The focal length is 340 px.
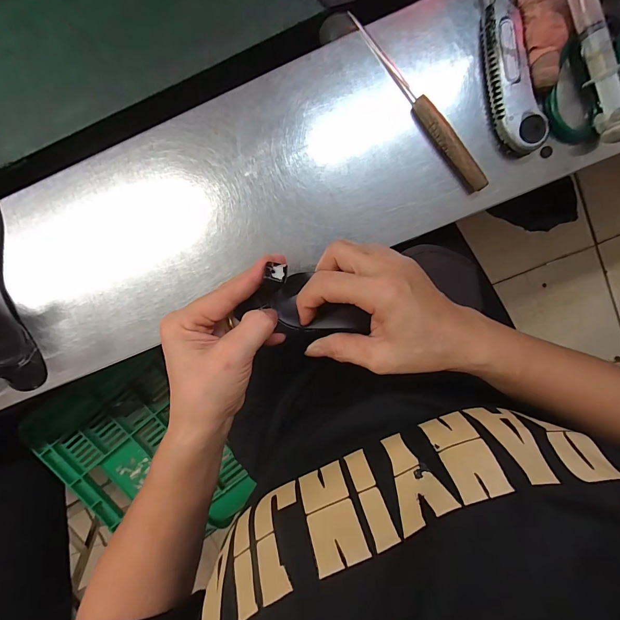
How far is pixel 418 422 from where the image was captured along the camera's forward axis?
0.747ft

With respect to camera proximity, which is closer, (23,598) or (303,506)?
(303,506)

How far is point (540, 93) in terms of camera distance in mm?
306

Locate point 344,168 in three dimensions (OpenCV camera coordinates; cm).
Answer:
(3.4, -13.7, 33.6)

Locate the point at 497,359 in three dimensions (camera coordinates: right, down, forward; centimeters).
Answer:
(13.3, 3.5, 23.9)

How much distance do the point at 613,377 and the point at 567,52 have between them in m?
0.289

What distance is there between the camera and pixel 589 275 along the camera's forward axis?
3.745 ft

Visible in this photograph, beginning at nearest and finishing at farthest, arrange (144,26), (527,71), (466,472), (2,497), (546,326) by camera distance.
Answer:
(466,472), (527,71), (144,26), (2,497), (546,326)

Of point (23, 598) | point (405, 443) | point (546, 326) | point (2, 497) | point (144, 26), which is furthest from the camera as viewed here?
point (546, 326)

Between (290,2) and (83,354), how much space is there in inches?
16.33

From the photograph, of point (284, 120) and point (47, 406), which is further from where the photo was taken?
point (47, 406)

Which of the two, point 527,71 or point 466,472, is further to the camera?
point 527,71

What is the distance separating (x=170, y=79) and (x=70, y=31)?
0.110m

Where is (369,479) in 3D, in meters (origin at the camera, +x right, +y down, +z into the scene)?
(0.036, 0.102, 0.204)

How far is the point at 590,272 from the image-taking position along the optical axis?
1.143 metres

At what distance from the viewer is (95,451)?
25.65 inches

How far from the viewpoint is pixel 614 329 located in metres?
1.147

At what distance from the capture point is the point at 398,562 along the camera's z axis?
0.169 meters

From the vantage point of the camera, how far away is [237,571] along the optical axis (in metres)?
0.193

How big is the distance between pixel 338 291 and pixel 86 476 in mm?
682

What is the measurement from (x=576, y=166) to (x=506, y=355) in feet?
0.771

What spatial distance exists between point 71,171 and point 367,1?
33.4cm

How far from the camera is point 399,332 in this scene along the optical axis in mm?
229
